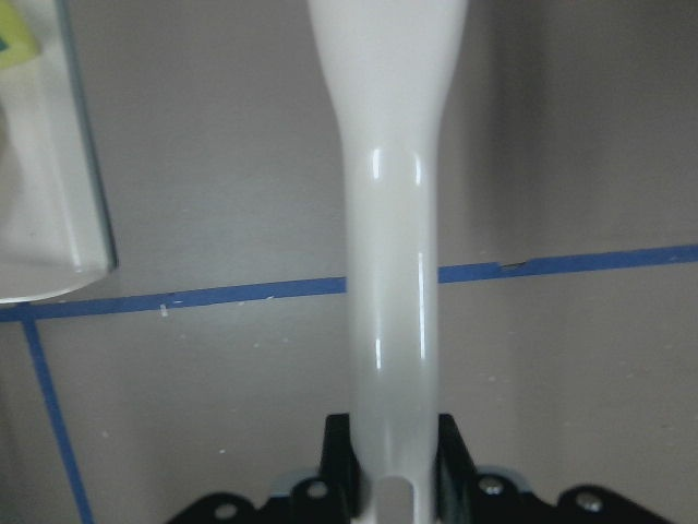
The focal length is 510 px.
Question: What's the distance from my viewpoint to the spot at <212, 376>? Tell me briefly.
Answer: Roughly 32.2 cm from the viewpoint.

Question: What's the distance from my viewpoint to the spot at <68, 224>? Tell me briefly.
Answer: Roughly 29.4 cm from the viewpoint.

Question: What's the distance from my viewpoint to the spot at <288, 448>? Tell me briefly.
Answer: Roughly 33.3 cm from the viewpoint.

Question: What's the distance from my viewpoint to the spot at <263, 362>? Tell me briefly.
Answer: Roughly 31.6 cm from the viewpoint.

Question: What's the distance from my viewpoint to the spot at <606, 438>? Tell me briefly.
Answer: Roughly 31.3 cm from the viewpoint.

